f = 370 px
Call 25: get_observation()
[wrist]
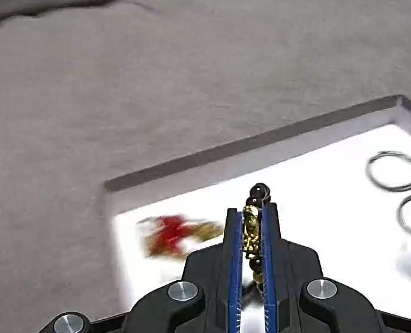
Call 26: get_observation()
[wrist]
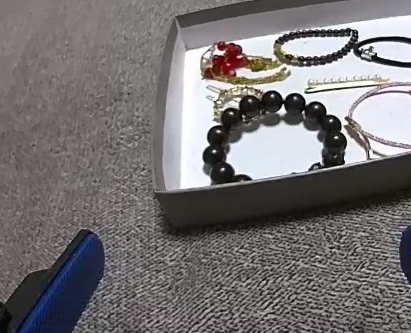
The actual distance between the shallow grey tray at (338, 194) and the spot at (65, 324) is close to 6 inches.
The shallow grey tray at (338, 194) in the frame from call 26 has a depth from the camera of 7 inches.
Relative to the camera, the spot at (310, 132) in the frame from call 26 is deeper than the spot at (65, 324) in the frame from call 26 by 5 inches.
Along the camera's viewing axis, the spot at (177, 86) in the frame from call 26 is 11 inches out.
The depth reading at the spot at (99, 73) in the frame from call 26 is 12 inches.
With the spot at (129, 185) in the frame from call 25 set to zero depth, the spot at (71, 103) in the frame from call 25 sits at 5 inches.
